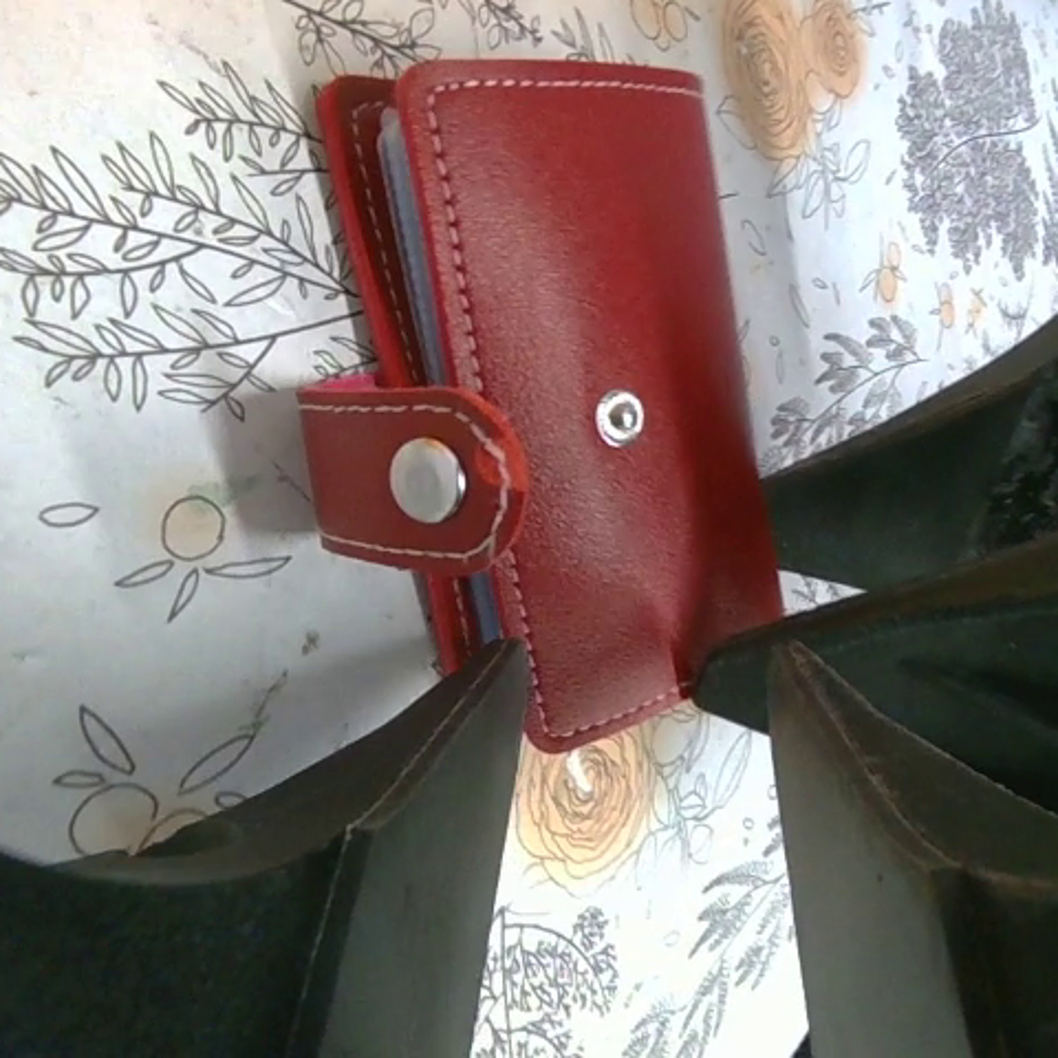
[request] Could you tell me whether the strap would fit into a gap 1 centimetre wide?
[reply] no
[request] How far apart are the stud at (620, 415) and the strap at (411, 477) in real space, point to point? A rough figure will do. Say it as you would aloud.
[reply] four centimetres
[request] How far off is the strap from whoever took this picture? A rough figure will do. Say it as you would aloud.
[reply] eleven centimetres
